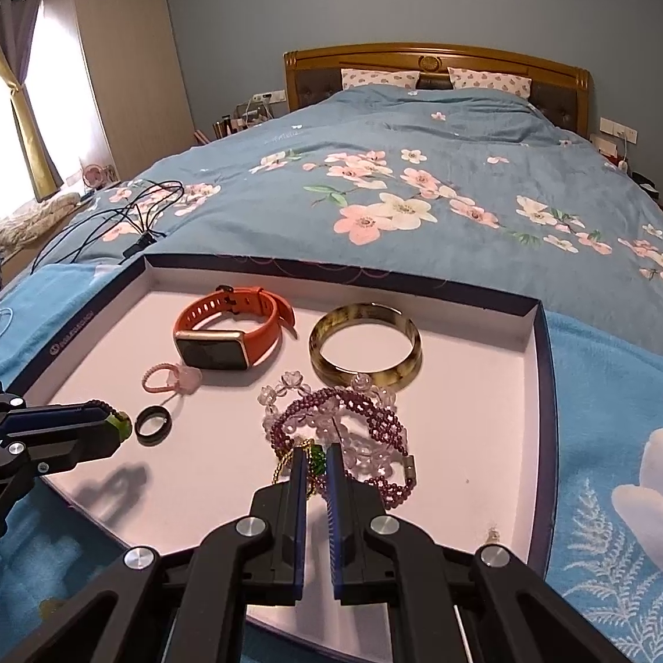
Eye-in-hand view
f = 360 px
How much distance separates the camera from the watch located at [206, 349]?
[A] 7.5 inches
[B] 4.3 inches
[A] 7.5 inches
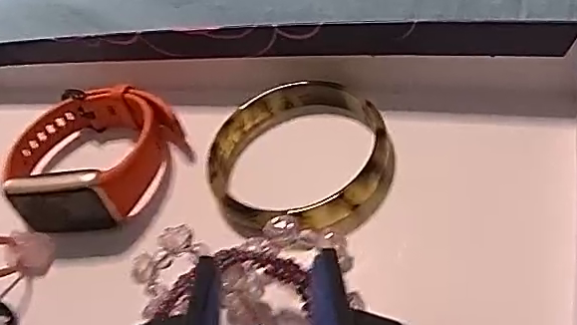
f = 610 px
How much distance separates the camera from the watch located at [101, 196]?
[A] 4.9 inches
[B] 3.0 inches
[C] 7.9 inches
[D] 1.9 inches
[C] 7.9 inches
